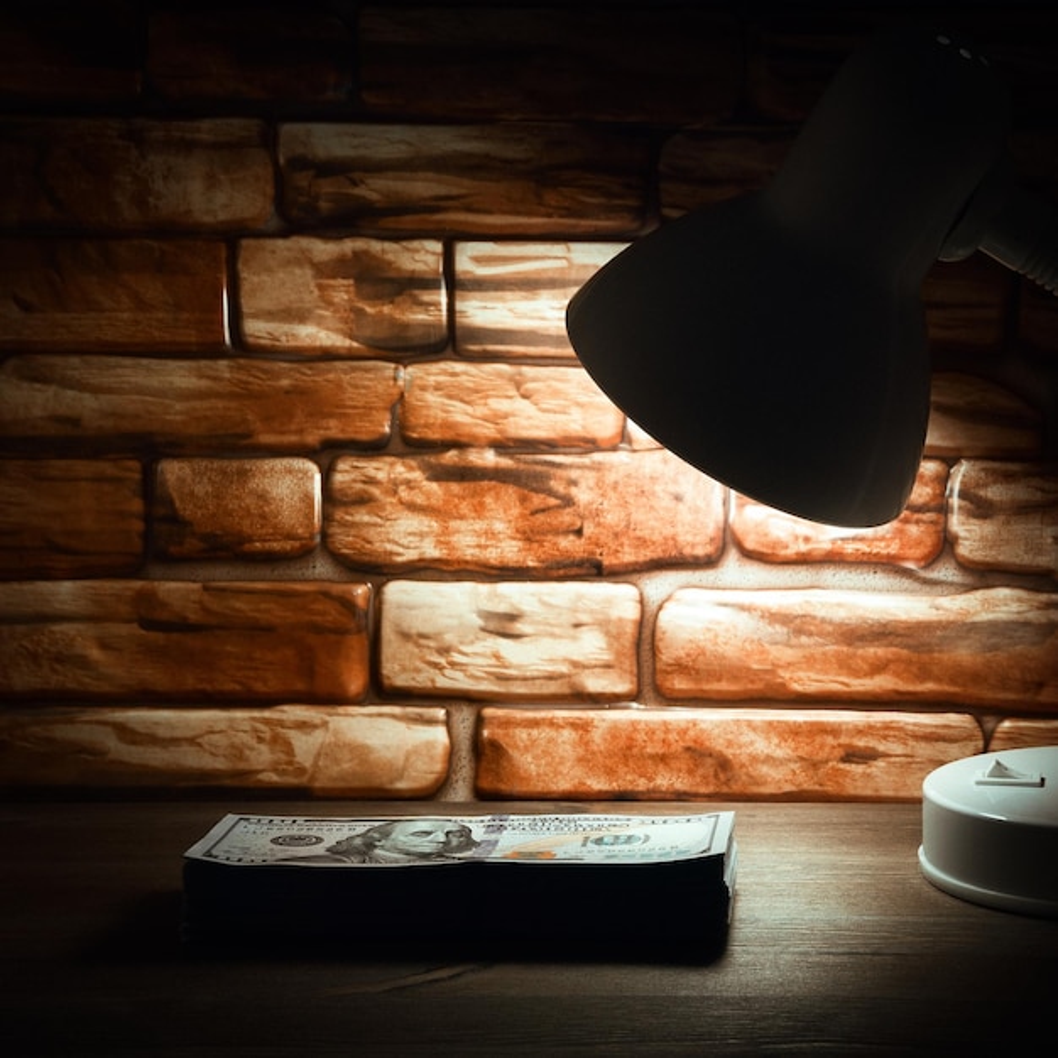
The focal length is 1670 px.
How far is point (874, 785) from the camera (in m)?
0.61
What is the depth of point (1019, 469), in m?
0.60
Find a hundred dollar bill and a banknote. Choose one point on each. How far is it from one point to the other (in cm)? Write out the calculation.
Hundred dollar bill: pixel (467, 878), depth ≈ 48.1 cm
Banknote: pixel (465, 837), depth ≈ 51.4 cm
Offset across the image ≈ 0.6 cm
Depth offset = 51.4 - 48.1 = 3.3 cm
Distance = √(offset across the image² + depth offset²) = √(0.6² + 3.3²) = 3.4 cm
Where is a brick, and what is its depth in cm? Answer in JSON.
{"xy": [717, 754], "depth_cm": 60.7}
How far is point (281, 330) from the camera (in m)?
0.60
